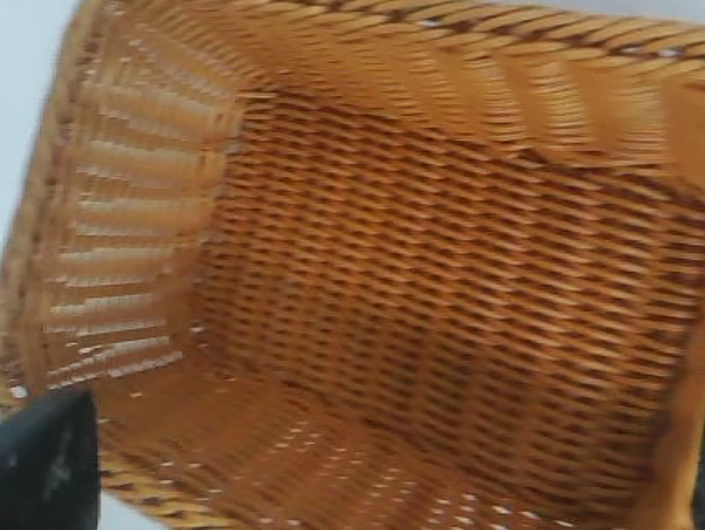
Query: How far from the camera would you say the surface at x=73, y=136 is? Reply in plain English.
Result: It's about 33.7 cm away.
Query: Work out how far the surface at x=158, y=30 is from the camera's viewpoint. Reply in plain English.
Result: About 33.5 cm from the camera.
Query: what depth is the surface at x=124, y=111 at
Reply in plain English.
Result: I'd say 34.7 cm.
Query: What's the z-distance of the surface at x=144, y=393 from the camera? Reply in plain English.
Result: It's roughly 35.3 cm from the lens.
